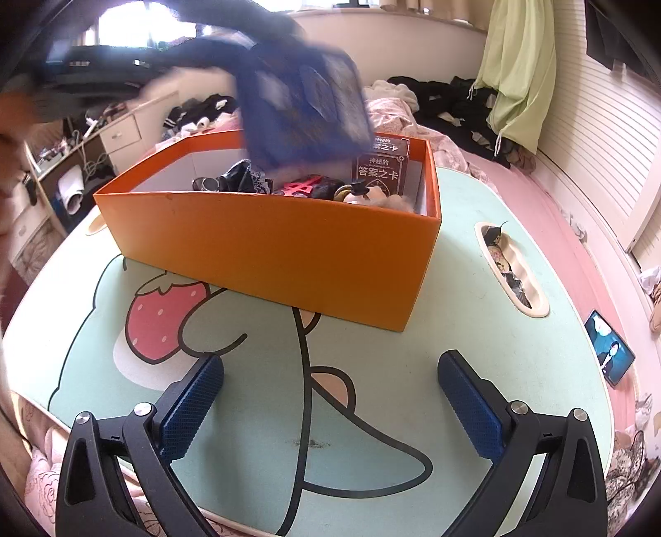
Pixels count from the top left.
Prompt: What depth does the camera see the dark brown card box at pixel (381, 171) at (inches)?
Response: The dark brown card box at pixel (381, 171) sits about 6.6 inches away.

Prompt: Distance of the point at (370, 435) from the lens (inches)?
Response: It's 3.6 inches away.

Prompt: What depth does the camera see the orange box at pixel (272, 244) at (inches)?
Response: Somewhere near 4.1 inches.

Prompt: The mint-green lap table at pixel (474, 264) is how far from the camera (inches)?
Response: Looks like 6.4 inches.

